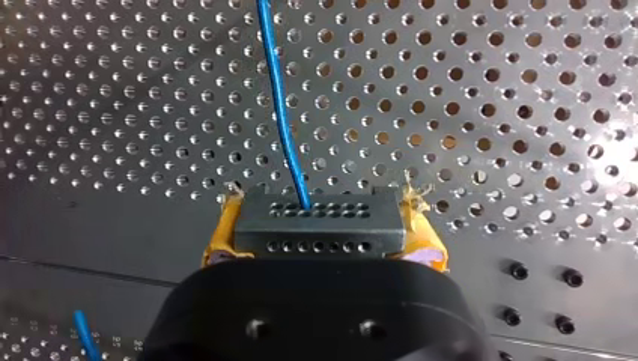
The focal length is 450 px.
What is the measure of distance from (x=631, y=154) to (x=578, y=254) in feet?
0.209

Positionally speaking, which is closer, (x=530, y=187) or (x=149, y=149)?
(x=530, y=187)

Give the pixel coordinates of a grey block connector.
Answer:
[319,226]

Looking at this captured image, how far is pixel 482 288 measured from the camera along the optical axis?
28.2 centimetres

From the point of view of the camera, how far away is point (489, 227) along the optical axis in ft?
0.903

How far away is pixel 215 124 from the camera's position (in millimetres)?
307

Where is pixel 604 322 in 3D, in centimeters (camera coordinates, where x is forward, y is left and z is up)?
(26.8, -17.0, -8.1)

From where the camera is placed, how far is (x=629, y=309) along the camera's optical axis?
0.263m

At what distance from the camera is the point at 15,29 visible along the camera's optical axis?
0.334 meters

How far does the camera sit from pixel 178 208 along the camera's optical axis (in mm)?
326

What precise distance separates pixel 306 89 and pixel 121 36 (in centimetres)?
13.7

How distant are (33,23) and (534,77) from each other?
0.343m

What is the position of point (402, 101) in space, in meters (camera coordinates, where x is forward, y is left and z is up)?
(0.275, -0.052, 0.051)

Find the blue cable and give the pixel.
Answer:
(282,97)

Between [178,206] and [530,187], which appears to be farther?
[178,206]

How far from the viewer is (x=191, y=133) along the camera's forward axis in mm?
313

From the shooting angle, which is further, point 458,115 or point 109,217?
point 109,217

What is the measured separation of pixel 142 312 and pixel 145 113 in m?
0.152

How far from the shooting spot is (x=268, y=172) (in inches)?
11.98
